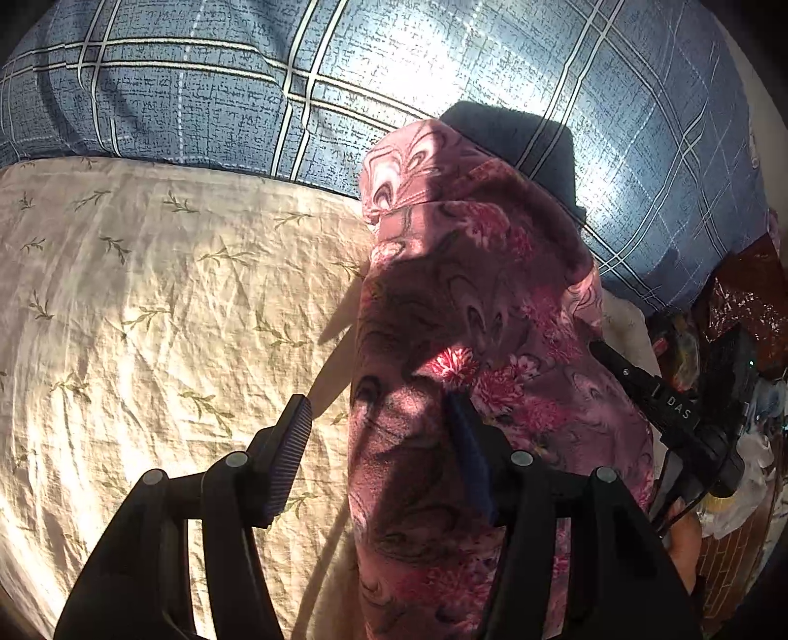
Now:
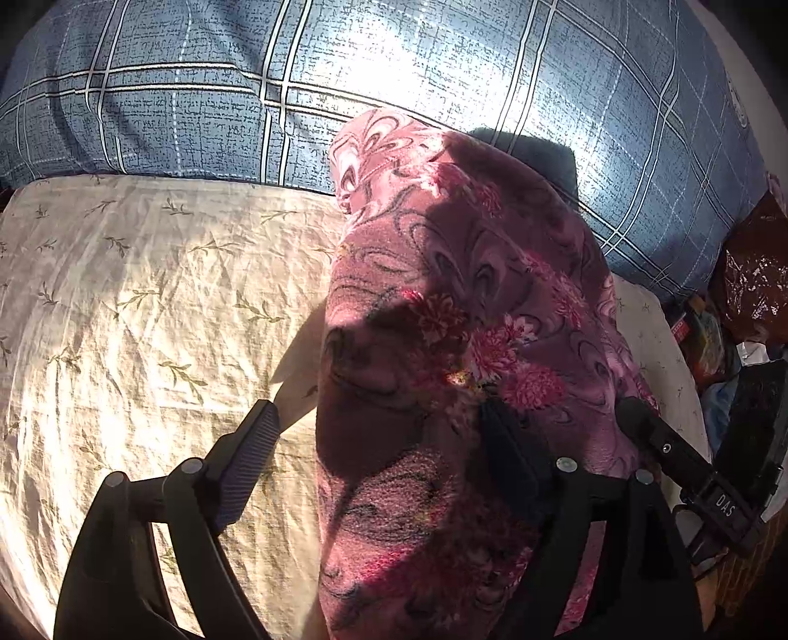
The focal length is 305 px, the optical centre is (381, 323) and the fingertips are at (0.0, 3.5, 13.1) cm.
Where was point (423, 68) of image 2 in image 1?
[465, 80]
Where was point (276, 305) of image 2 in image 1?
[297, 328]
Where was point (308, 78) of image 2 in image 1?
[339, 73]
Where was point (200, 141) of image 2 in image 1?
[208, 128]
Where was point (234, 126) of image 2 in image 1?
[249, 116]
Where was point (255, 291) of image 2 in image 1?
[275, 312]
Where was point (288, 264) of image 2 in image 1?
[307, 279]
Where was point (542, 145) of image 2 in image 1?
[565, 172]
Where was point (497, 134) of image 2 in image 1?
[524, 157]
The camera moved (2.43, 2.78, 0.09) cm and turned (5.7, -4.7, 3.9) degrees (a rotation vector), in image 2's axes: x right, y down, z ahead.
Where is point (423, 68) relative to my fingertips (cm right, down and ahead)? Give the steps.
In image 1: (465, 80)
Lens distortion: too large to triangulate
Depth ≈ 14.8 cm
Right of the camera ≈ 2.8 cm
Down from the camera ≈ -17.1 cm
From the fingertips = (right, down, depth) - fingertips = (2.8, -17.1, 14.8) - (0.0, 3.5, 13.1) = (2.8, -20.6, 1.7) cm
Is that point where the fingertips would close? no
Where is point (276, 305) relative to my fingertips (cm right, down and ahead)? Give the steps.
In image 1: (297, 328)
Lens distortion: small
With the camera's turn undone = (297, 328) rotated by (-5.7, 4.7, -3.9) degrees = (324, 363)
Disparity in y = 363 - 305 = 58 px
Pixels from centre = 363 - 323 = 40 px
Depth = (focal length · move down - pixels from centre · move ahead) / disparity = (305 · 2.78 - 40 · 0.09) / 58 = (847.9 - 3.6) / 58 = 844.3 / 58 = 14.6 cm
Right of the camera ≈ -5.3 cm
Down from the camera ≈ -0.9 cm
From the fingertips = (right, down, depth) - fingertips = (-5.3, -0.9, 14.6) - (0.0, 3.5, 13.1) = (-5.3, -4.4, 1.5) cm
Is that point where the fingertips would close? no
